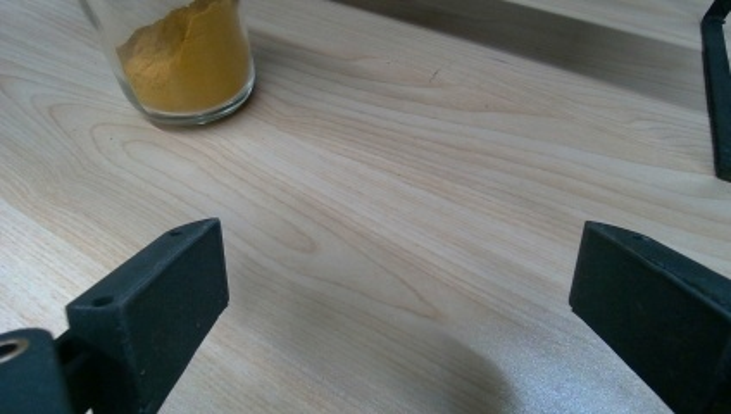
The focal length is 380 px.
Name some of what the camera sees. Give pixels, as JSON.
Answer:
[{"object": "yellow powder jar", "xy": [176, 59]}]

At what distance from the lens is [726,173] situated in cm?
18.6

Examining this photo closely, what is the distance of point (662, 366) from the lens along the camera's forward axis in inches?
2.64
